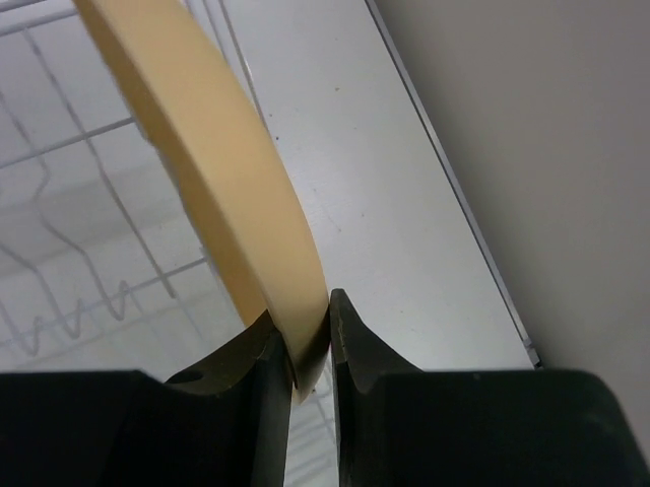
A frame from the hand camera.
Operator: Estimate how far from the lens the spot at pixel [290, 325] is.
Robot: 106 millimetres.
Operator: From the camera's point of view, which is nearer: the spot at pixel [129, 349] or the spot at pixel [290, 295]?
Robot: The spot at pixel [290, 295].
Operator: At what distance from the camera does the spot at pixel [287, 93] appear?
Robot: 502 millimetres.
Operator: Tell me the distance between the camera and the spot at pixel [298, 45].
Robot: 515 millimetres.
